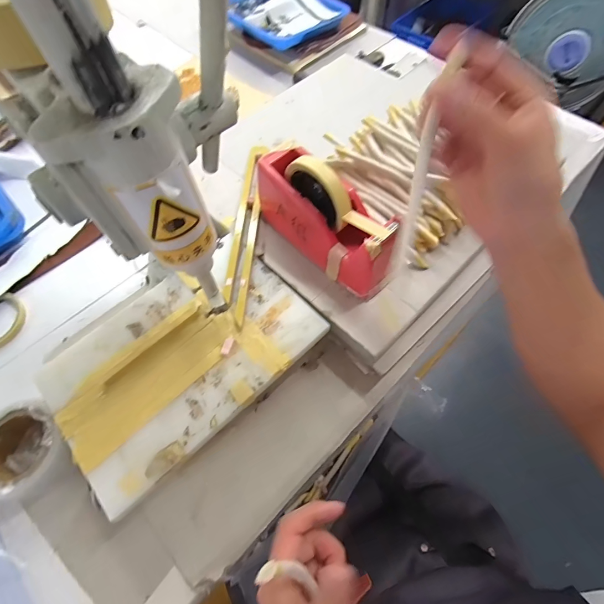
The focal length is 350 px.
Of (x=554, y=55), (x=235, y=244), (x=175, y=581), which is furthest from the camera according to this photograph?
(x=554, y=55)

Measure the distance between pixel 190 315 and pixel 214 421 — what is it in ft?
0.430

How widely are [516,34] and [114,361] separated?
1.597 m

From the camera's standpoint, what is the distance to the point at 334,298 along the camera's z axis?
1.416 feet

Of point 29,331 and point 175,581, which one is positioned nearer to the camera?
point 175,581

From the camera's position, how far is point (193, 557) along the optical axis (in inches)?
14.32

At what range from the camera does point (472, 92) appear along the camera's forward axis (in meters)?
0.215

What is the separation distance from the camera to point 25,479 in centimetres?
35.8

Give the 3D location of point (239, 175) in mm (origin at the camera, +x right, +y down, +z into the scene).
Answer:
(-97, -197, 536)

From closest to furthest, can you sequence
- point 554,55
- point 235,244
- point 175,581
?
point 175,581 < point 235,244 < point 554,55

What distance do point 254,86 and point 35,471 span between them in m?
0.757

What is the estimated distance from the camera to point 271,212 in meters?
0.459

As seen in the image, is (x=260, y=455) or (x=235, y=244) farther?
(x=235, y=244)

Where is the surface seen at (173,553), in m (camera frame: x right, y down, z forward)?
(-0.137, 0.267, 0.366)

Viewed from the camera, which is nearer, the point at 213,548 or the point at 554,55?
the point at 213,548

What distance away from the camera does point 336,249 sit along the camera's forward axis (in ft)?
1.314

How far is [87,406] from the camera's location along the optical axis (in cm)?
37.9

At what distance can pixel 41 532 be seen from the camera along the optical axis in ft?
1.218

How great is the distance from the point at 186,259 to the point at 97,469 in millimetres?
246

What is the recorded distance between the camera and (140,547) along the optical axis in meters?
0.366

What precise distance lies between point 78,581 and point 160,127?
444 millimetres

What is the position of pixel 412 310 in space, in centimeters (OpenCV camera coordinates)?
(13.6, 1.1, 42.6)

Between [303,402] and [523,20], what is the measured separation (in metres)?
1.516
